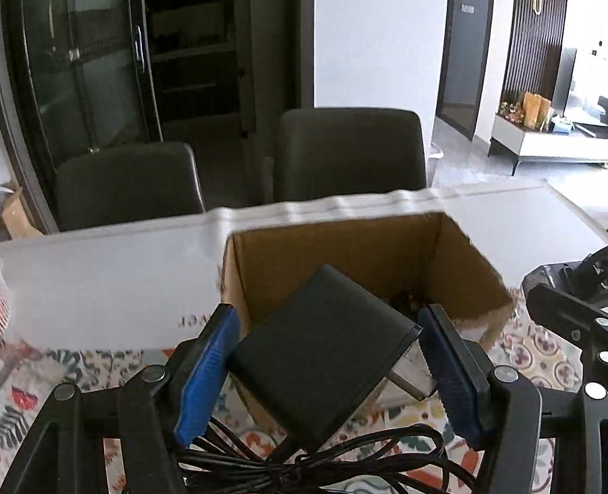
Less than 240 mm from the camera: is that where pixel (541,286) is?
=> Yes.
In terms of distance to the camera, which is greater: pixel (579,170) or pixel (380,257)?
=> Of pixel (579,170) and pixel (380,257), the one with the larger depth is pixel (579,170).
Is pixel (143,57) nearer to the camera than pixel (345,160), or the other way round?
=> The nearer to the camera, of pixel (345,160) and pixel (143,57), is pixel (345,160).
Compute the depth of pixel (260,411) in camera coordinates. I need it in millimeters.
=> From where the picture was taken, pixel (260,411) is about 271 mm away.
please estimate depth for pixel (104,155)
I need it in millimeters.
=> Relative to the camera, pixel (104,155) sits at a depth of 606 mm.
